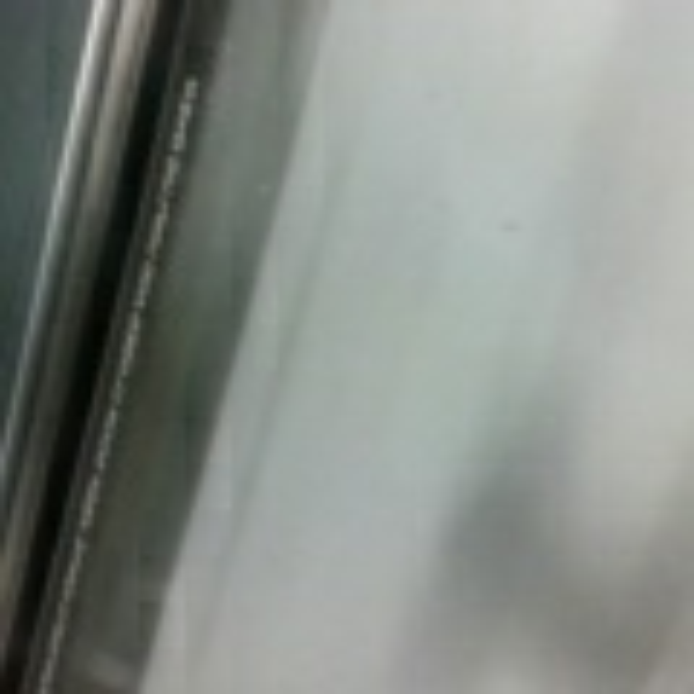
[request] What's the distance to pixel 211,621 from the camera position?
[reply] The camera is 21.6 centimetres from pixel 211,621.
[request] Estimate the true distance between pixel 211,621 and pixel 610,633.
[reply] Just about 9.6 centimetres.
[request] What's the depth to pixel 344,216?
[reply] The camera is 19.0 centimetres from pixel 344,216.
[request] farther from camera: pixel 176,656 or pixel 610,633?
[reply] Pixel 176,656 is further.
[request] distance camera pixel 286,286
[reply] Approximately 19.7 centimetres.
[request] Any idea how far pixel 211,257 is from pixel 274,355?
[reply] Just about 2.8 centimetres.
[request] need distance pixel 286,286 to pixel 344,216
[reply] Around 2.1 centimetres, point to point.
